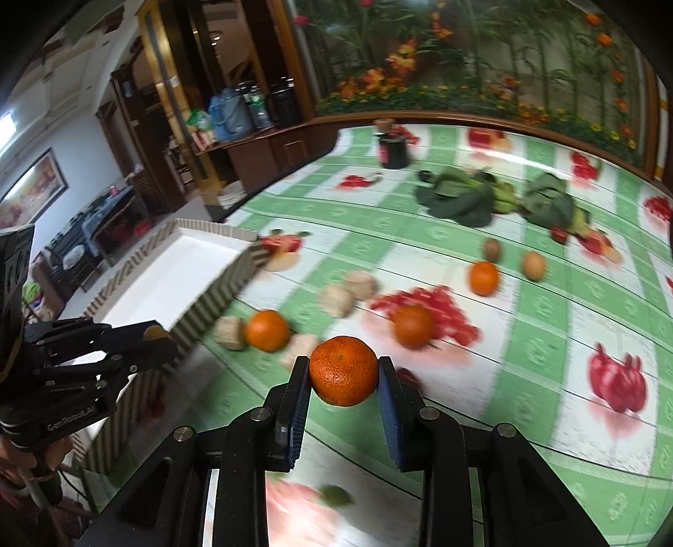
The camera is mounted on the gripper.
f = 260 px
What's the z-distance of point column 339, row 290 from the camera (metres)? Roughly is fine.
0.21 m
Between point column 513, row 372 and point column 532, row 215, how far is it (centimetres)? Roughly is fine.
21 cm
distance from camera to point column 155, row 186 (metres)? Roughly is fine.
2.71 m
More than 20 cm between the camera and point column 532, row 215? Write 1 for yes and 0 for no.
1
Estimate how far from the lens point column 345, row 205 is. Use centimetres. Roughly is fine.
35 cm
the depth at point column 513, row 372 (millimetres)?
151 mm
